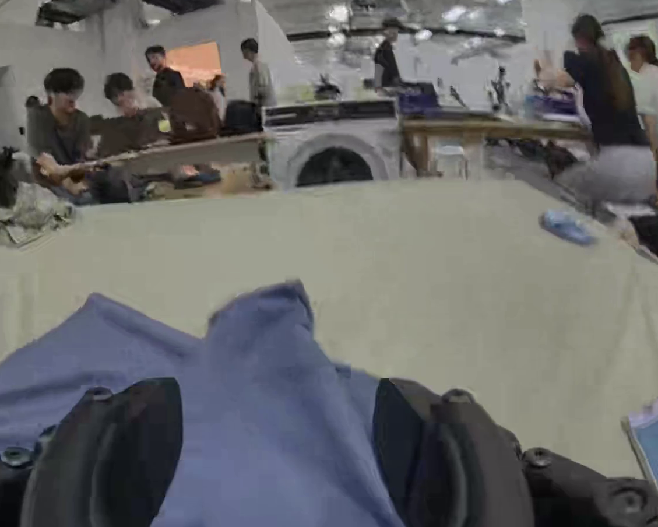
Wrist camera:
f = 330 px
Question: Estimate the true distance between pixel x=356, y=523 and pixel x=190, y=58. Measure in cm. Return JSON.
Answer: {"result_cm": 687.1}

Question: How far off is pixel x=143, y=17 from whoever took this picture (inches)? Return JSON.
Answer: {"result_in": 176.5}

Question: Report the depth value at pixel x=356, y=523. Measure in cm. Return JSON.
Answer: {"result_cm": 18.5}

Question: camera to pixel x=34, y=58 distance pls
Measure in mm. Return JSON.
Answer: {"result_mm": 2955}

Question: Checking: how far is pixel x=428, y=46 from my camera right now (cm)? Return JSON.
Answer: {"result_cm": 652.9}

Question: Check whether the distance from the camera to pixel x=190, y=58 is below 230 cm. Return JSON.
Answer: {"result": false}

